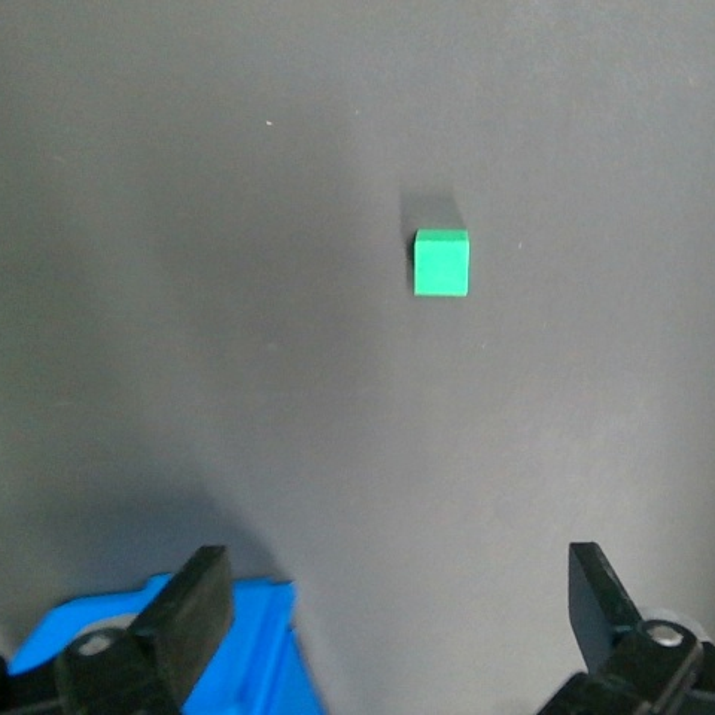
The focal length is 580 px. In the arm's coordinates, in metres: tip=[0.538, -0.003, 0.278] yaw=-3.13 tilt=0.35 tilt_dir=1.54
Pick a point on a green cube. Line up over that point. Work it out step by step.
Green cube: pixel (441, 249)
Where the gripper would land: (426, 296)
Offset right in the image ≈ 0.011 m
Offset up in the image ≈ 0.031 m
Image right, in the arm's axes = (cos(yaw), sin(yaw)) = (cos(-3.13), sin(-3.13)) = (-1.000, -0.012)
Image up, in the arm's axes = (-sin(yaw), cos(yaw)) = (0.012, -1.000)
Move = offset right × image right + offset up × image up = 0.011 × (-1.000, -0.012) + 0.031 × (0.012, -1.000) = (-0.011, -0.031) m
Target = tip + move = (0.538, -0.003) + (-0.011, -0.031) = (0.527, -0.034) m
Length of the move = √((-0.011)² + (-0.031)²) = 0.033 m
Lined up to begin with (within 0.02 m)? 0.033 ≥ 0.02, so no
